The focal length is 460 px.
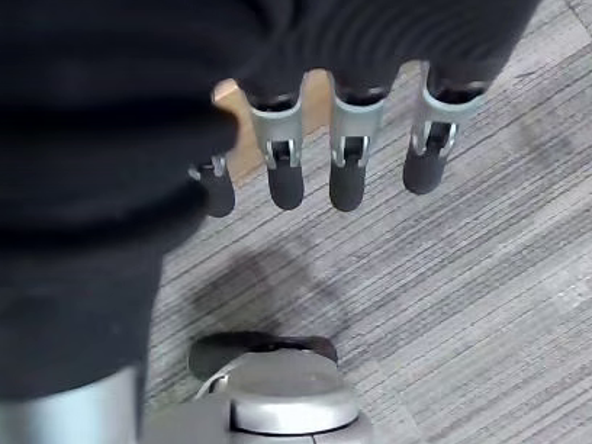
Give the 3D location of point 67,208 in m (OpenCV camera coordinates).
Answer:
(-0.026, -0.002, 0.052)

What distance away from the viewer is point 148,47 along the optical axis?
0.056 metres

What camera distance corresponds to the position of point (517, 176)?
1.938ft

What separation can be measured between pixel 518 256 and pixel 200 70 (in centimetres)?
59.0

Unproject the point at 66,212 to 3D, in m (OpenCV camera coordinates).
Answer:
(-0.026, -0.001, 0.052)

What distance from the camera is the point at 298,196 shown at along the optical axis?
0.200 m

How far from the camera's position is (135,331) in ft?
0.229

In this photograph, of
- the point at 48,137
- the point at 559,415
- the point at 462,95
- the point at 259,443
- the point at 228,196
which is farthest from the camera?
the point at 559,415

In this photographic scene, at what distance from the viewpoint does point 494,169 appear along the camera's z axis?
59.3 cm

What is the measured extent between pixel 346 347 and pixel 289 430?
332mm

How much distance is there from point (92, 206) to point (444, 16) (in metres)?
0.073

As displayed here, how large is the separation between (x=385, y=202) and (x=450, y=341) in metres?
0.192

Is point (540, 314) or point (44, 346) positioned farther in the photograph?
point (540, 314)

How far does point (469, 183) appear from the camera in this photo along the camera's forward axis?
0.591 m

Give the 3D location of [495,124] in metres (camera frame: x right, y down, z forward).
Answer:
(0.246, -0.119, 0.602)

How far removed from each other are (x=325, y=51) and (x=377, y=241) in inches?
19.64

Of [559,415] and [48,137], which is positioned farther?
[559,415]

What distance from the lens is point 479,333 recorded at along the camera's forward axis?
1.848 feet

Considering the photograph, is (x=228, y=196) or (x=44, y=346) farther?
(x=228, y=196)

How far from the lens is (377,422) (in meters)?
0.554

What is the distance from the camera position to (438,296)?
0.571m

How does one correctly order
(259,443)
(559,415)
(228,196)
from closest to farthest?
1. (228,196)
2. (259,443)
3. (559,415)

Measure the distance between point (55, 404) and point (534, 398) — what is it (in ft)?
2.028
